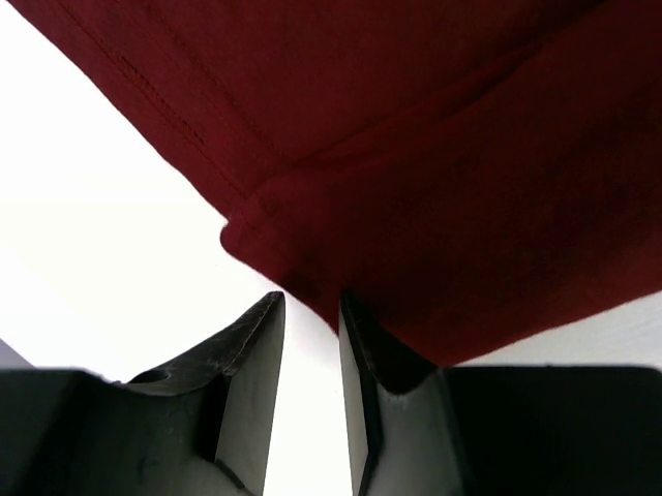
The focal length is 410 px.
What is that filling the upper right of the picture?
A dark red piece of fabric

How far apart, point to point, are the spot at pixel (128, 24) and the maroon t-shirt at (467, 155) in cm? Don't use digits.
eleven centimetres

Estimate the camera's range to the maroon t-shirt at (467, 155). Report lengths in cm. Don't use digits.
eleven centimetres

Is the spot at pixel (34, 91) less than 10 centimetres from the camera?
no

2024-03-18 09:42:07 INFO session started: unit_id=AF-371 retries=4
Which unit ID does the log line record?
The log line records the unit ID AF-371.

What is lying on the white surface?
A folded dark red cloth is lying on the white surface.

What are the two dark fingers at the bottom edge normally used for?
They are normally used for gripping and picking things up.

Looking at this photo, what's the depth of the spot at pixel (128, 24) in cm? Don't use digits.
twelve centimetres

